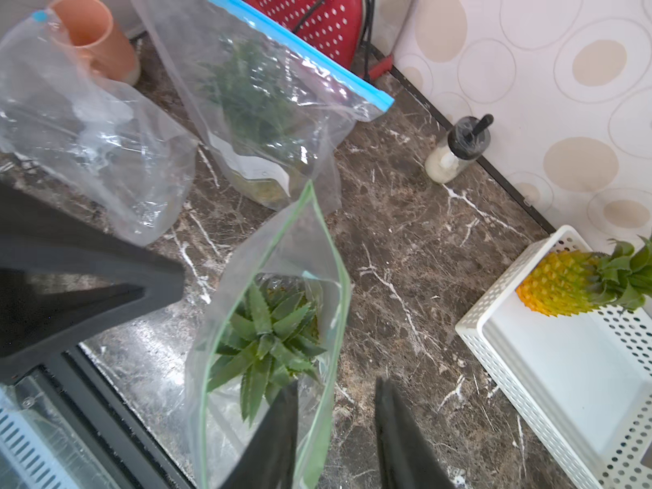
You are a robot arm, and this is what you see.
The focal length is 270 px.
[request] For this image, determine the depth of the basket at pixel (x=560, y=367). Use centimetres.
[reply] 47.5
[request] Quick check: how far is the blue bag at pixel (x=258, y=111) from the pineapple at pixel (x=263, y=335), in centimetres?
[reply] 18.6
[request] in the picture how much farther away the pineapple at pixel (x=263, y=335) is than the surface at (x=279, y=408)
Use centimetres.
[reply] 15.3
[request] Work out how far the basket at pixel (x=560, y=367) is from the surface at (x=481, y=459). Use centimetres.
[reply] 21.0
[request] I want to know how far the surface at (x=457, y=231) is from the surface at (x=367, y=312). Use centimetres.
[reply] 22.9
